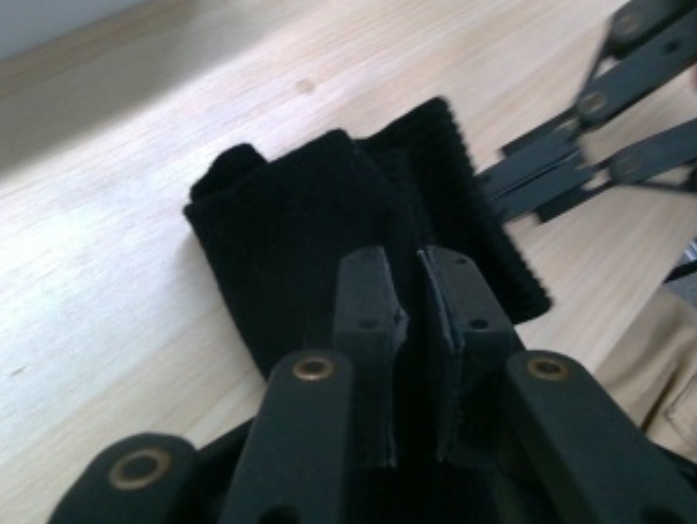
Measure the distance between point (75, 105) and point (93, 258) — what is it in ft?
0.149

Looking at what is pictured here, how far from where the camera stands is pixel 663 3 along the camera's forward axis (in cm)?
13.6

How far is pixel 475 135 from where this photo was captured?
196mm

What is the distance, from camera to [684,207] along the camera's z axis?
23.3 cm

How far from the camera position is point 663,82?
0.469 ft

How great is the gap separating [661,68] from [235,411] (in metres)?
0.152

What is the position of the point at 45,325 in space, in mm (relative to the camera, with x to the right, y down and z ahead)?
(-79, 17, 130)

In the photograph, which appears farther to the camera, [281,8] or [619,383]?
[619,383]

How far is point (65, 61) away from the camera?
14.5 centimetres

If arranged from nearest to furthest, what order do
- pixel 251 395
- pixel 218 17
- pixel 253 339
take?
pixel 253 339 → pixel 251 395 → pixel 218 17

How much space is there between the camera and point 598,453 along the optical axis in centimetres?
5.4

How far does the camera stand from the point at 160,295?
142 mm

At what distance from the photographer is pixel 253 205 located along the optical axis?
11.2 cm

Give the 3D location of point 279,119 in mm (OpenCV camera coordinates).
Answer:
(-23, -47, 167)

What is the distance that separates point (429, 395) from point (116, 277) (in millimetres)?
95

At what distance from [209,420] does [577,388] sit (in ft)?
0.345

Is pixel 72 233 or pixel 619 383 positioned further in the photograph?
pixel 619 383

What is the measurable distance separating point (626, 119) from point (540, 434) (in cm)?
21.6

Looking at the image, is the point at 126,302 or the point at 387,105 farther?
the point at 387,105

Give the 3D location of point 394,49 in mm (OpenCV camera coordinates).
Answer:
(18, -81, 190)

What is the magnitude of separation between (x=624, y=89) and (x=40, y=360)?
17.3 cm

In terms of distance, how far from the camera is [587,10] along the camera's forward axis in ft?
0.779

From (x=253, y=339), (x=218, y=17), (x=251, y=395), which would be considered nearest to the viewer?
(x=253, y=339)
